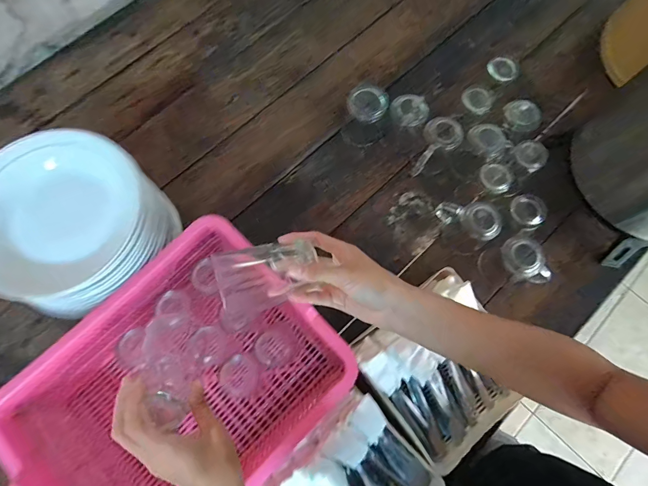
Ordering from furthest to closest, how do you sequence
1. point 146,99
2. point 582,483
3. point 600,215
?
1. point 146,99
2. point 600,215
3. point 582,483

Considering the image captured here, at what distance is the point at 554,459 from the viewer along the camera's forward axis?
1.576 ft

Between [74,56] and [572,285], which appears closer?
[572,285]

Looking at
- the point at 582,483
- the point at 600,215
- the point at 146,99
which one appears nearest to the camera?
the point at 582,483

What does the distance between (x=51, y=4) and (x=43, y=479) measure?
821mm

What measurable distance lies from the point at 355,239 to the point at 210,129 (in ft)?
1.161

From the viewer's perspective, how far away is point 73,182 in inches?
18.62

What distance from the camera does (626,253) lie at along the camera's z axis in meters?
0.588

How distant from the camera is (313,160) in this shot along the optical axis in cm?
65.8

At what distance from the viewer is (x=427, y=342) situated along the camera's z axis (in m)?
0.339

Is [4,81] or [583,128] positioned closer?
[583,128]

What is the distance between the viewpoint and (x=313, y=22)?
73.2 cm

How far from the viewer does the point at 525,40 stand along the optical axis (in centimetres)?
72.8

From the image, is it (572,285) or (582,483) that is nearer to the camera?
(582,483)

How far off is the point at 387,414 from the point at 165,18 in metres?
0.871

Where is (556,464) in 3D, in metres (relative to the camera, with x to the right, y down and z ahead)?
(0.308, 0.294, 0.472)

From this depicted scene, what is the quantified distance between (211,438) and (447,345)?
0.767ft

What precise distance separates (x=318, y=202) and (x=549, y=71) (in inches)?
21.49

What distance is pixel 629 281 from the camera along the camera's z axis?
1285 mm

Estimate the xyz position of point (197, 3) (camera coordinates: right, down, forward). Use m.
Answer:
(-0.267, -0.508, 0.755)

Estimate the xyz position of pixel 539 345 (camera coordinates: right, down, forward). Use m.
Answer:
(0.192, 0.091, 0.317)

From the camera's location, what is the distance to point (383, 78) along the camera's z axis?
709mm

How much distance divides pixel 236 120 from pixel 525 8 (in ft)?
2.027
